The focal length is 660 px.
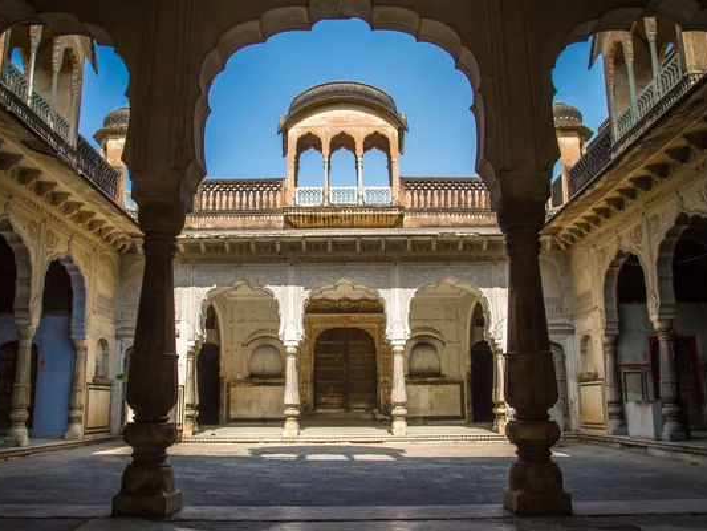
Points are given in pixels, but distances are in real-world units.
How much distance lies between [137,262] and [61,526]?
11.6 metres

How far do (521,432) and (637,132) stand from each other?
8621 millimetres

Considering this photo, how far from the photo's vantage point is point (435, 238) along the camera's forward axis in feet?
46.4

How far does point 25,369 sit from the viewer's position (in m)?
11.2

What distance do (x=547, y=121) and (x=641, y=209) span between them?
23.9 feet

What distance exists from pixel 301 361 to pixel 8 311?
7.56 m

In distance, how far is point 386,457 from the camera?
10.00m

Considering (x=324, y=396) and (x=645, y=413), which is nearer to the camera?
(x=645, y=413)

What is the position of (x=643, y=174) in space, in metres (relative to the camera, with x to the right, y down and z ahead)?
(4.55, -1.42, 10.49)

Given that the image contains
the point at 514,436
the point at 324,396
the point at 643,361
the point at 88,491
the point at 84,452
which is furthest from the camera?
the point at 324,396

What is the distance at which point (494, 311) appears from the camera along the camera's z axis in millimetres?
14614

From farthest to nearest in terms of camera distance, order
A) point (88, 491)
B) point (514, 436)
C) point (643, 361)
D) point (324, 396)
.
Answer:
point (324, 396)
point (643, 361)
point (88, 491)
point (514, 436)

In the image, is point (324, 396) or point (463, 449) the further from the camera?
point (324, 396)

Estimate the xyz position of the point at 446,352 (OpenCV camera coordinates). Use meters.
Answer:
(2.57, 2.40, 18.38)

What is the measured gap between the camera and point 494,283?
48.1 feet

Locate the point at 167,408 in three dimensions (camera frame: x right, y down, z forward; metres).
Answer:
(-1.28, 0.98, 4.54)

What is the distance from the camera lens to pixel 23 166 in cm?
999

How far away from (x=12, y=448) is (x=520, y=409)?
880 cm

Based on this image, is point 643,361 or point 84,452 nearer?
point 84,452

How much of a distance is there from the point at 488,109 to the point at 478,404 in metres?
14.4

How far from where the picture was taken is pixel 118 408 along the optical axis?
14354 millimetres

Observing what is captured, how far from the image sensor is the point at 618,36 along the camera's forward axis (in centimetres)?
1261

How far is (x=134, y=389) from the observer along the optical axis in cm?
447
